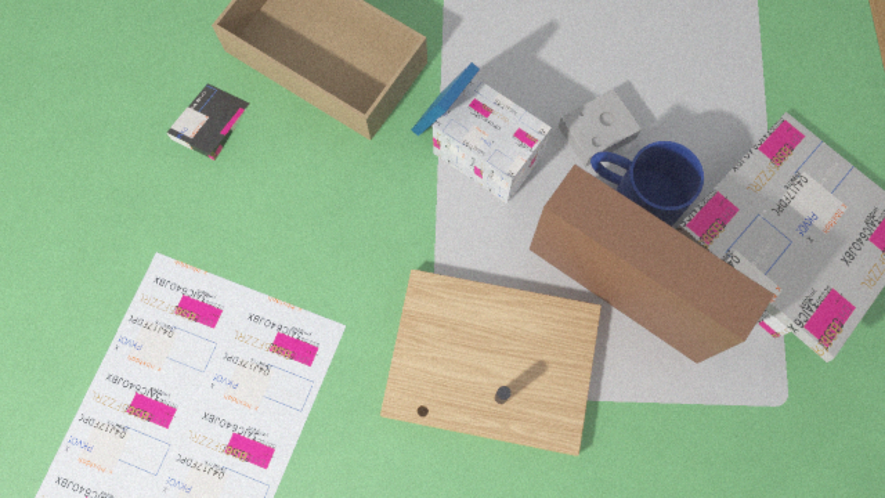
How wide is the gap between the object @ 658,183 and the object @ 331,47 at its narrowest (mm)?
208

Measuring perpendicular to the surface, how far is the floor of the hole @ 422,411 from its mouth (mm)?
17

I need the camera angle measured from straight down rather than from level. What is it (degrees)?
15

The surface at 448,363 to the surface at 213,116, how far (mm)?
361

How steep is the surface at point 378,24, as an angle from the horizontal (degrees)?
90

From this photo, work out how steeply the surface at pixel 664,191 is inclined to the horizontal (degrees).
0

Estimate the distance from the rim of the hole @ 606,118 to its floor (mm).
5

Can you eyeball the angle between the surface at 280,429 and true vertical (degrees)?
90

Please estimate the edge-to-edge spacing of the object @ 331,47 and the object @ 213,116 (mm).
35

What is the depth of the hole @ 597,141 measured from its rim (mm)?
5

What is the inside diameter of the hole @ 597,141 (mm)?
12

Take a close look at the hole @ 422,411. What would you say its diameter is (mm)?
11

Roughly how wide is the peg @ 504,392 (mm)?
13

